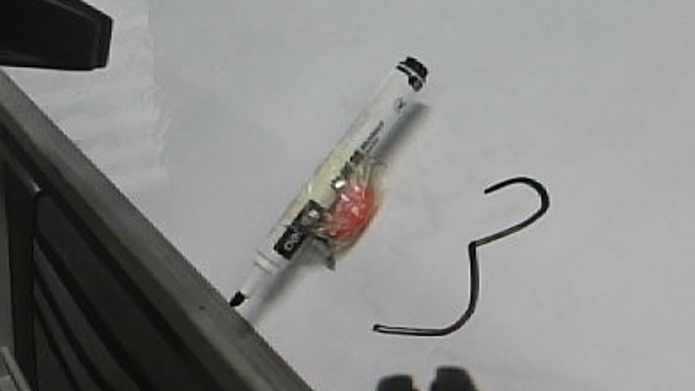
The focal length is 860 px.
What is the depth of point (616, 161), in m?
0.346
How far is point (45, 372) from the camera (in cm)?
79.3
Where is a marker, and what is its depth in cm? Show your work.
Pixel: (405, 82)
Opposite edges: (234, 305), (420, 62)
Size in pixels = sqrt((420 - 234)^2 + (305 - 62)^2) = 306 px
True size: about 13.8 cm
Depth = focal length * true size / size in pixels = 860 * 13.8 / 306 = 38.8 cm
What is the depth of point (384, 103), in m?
0.396
